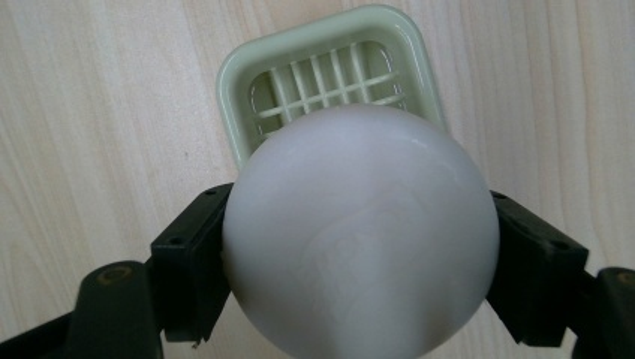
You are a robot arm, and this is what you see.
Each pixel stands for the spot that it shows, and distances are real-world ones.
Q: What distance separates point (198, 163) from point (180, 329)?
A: Around 10.9 cm.
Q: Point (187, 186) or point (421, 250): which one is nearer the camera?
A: point (421, 250)
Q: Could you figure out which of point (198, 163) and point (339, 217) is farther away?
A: point (198, 163)
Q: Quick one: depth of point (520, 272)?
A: It's 7.1 cm away.
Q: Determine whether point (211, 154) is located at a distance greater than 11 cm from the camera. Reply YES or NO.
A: YES
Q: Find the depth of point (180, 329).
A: The depth is 6.9 cm.
